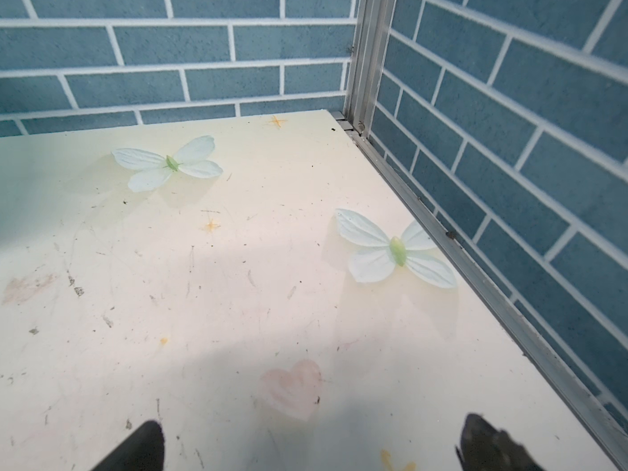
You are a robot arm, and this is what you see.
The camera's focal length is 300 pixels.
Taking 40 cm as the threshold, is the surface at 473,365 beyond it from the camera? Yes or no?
no

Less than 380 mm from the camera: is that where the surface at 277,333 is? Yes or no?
yes

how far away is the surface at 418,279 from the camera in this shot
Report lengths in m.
0.247 m

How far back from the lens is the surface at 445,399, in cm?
18.1 cm

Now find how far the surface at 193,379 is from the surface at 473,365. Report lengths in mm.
180 mm

